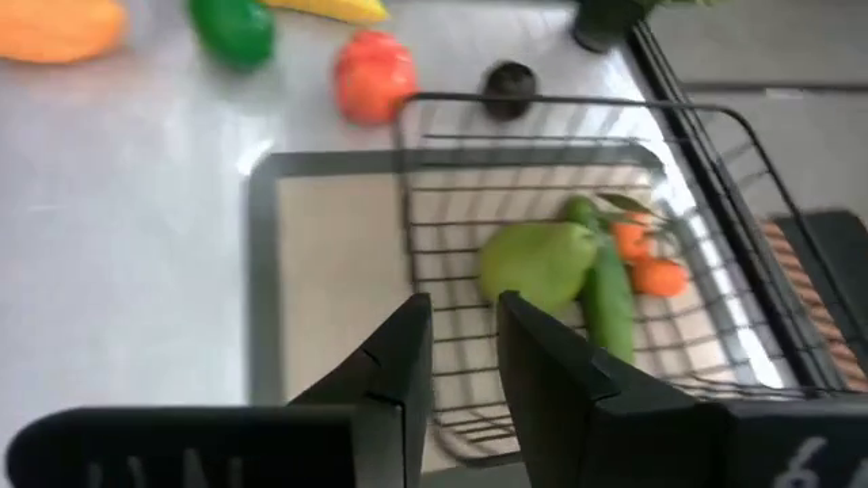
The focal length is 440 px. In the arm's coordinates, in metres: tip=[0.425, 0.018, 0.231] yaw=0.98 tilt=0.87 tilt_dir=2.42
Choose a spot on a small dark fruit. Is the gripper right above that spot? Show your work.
Small dark fruit: pixel (511, 82)
Spot straight below the gripper: (399, 422)
Error right in the picture ≈ 0.092 m
Error up in the picture ≈ 0.294 m
Picture right, in the arm's axes = (cos(yaw), sin(yaw)) = (cos(0.98), sin(0.98)) = (0.557, 0.830)
Picture up, in the arm's axes = (-sin(yaw), cos(yaw)) = (-0.830, 0.557)
Move = error right × picture right + error up × picture up = 0.092 × (0.557, 0.830) + 0.294 × (-0.830, 0.557) = (-0.193, 0.240) m
New position = tip + move = (0.425, 0.018) + (-0.193, 0.240) = (0.232, 0.258) m
Distance to move = √((-0.193)² + 0.240²) = 0.308 m
Lined up (within 0.02 m)? 0.308 ≥ 0.02, so no
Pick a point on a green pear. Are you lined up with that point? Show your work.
Green pear: pixel (536, 265)
Spot straight below the gripper: (399, 422)
Error right in the picture ≈ 0.088 m
Error up in the picture ≈ 0.097 m
Picture right, in the arm's axes = (cos(yaw), sin(yaw)) = (cos(0.98), sin(0.98)) = (0.557, 0.830)
Picture up, in the arm's axes = (-sin(yaw), cos(yaw)) = (-0.830, 0.557)
Move = error right × picture right + error up × picture up = 0.088 × (0.557, 0.830) + 0.097 × (-0.830, 0.557) = (-0.031, 0.127) m
New position = tip + move = (0.425, 0.018) + (-0.031, 0.127) = (0.394, 0.145) m
Distance to move = √((-0.031)² + 0.127²) = 0.131 m
Lined up (within 0.02 m)? 0.131 ≥ 0.02, so no
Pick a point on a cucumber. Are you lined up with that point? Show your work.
Cucumber: pixel (608, 293)
Spot straight below the gripper: (399, 422)
Error right in the picture ≈ 0.161 m
Error up in the picture ≈ 0.094 m
Picture right, in the arm's axes = (cos(yaw), sin(yaw)) = (cos(0.98), sin(0.98)) = (0.557, 0.830)
Picture up, in the arm's axes = (-sin(yaw), cos(yaw)) = (-0.830, 0.557)
Move = error right × picture right + error up × picture up = 0.161 × (0.557, 0.830) + 0.094 × (-0.830, 0.557) = (0.012, 0.186) m
New position = tip + move = (0.425, 0.018) + (0.012, 0.186) = (0.437, 0.204) m
Distance to move = √(0.012² + 0.186²) = 0.186 m
Lined up (within 0.02 m)? 0.186 ≥ 0.02, so no
